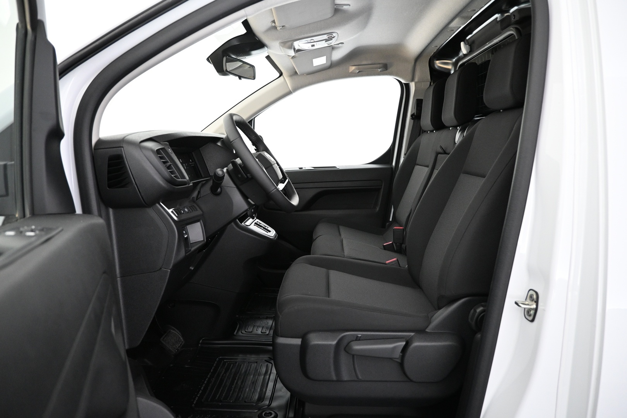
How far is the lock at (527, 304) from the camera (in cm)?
99.3
